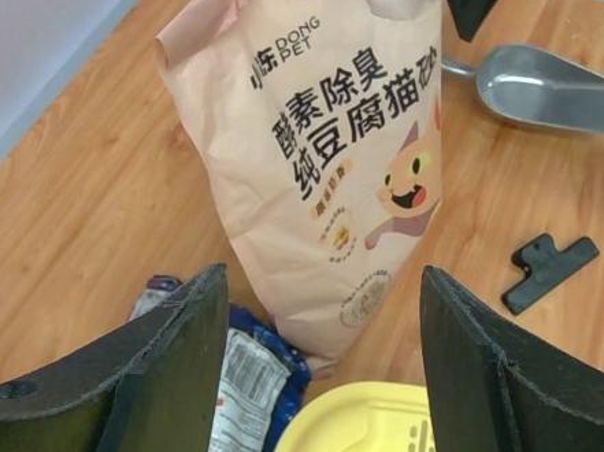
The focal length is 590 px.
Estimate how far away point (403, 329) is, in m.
0.497
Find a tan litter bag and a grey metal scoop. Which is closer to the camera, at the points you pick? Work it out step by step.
Tan litter bag: at (299, 47), depth ~ 33.4 cm
Grey metal scoop: at (541, 91), depth ~ 59.2 cm
Compare the depths: 33.4 < 59.2
Closer to the camera: tan litter bag
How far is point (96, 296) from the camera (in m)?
0.519
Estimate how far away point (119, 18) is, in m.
0.690
